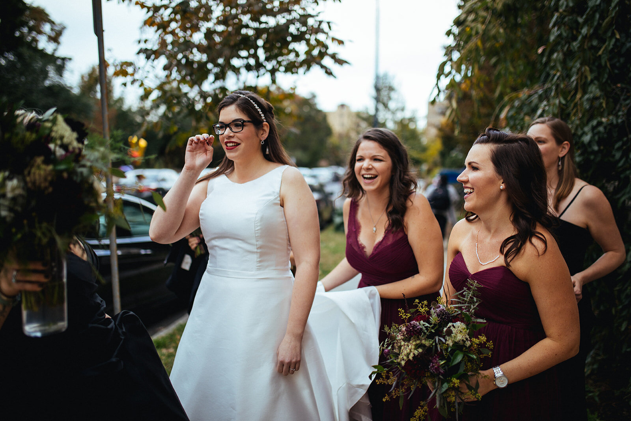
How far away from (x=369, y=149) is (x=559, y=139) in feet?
4.49

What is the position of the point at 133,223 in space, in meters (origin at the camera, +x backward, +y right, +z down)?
(-5.24, -2.37, 0.17)

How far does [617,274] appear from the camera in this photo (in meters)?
3.25

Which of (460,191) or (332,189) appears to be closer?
(460,191)

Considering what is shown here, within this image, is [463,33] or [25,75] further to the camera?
[25,75]

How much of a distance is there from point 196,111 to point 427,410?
3574 mm

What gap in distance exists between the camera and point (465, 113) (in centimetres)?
1241

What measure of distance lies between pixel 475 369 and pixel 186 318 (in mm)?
4892

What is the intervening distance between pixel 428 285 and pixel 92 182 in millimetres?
2015

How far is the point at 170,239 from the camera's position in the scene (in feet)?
7.89

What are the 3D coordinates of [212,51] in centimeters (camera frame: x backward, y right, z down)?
(-376, -96, -148)

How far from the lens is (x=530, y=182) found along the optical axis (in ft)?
6.37

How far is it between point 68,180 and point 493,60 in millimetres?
5081

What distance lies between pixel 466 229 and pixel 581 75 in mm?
2256

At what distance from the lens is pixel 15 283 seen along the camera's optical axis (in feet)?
4.09

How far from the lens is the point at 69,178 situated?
125 cm

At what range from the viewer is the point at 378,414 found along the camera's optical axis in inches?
104

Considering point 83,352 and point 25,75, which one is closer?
point 83,352

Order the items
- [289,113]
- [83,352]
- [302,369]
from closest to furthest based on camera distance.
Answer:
1. [83,352]
2. [302,369]
3. [289,113]

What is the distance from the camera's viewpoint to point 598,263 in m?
2.65

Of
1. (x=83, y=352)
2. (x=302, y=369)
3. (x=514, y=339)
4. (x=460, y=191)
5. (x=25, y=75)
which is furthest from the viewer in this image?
(x=25, y=75)

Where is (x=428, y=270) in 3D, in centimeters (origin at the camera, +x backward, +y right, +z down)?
(-259, 73, 39)

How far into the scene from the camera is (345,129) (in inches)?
1671
